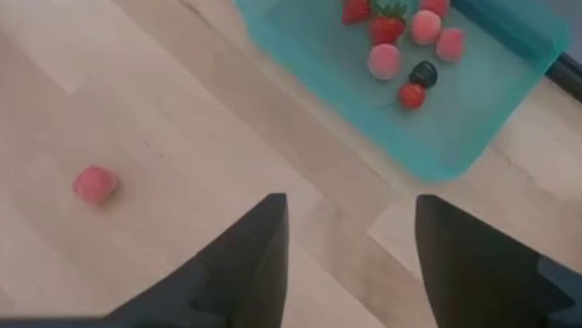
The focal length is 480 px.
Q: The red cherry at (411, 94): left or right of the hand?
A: right
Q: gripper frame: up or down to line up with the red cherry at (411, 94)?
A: down
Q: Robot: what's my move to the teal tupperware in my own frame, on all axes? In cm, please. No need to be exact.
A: 16 centimetres to the right, then 2 centimetres up, then 38 centimetres forward
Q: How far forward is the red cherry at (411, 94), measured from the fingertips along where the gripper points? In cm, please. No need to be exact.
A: approx. 33 centimetres
